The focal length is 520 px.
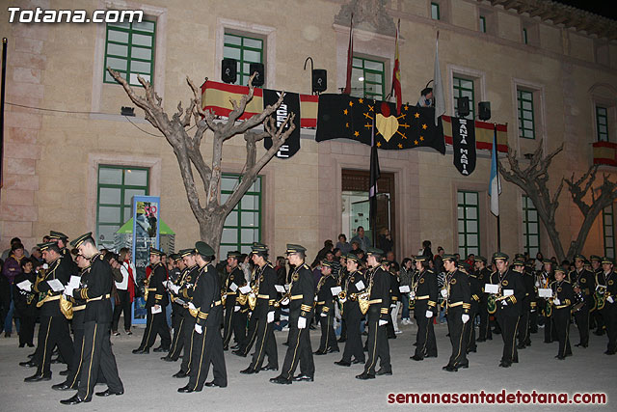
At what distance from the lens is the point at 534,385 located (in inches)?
314

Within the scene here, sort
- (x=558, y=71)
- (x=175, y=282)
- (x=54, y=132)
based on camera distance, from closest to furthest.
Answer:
(x=175, y=282)
(x=54, y=132)
(x=558, y=71)

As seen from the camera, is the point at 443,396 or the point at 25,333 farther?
the point at 25,333

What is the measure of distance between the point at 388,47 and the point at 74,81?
11.3 m

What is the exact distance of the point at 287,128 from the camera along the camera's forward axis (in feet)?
55.2

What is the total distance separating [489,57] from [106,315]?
795 inches

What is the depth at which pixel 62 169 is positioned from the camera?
14.8 metres

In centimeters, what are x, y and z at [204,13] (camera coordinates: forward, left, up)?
(1688, 337, 626)

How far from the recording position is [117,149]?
605 inches

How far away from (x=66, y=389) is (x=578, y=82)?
83.7ft

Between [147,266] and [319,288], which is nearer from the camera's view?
[319,288]

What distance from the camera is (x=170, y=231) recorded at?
14492 mm

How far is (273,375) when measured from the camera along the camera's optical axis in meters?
8.52

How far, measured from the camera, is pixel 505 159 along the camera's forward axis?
22172 millimetres

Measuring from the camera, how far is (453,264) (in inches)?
376

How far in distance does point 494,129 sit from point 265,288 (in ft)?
49.6

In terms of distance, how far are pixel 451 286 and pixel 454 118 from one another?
39.3 feet

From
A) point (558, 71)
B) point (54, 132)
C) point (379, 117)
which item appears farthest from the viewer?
point (558, 71)

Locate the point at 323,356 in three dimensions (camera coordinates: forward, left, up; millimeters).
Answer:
(10609, -305, -3072)

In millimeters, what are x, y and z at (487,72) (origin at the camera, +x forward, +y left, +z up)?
(22188, -7640, 5684)

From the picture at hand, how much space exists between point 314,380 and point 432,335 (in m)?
3.48

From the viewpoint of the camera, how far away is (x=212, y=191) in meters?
13.7

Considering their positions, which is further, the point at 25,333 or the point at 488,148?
the point at 488,148
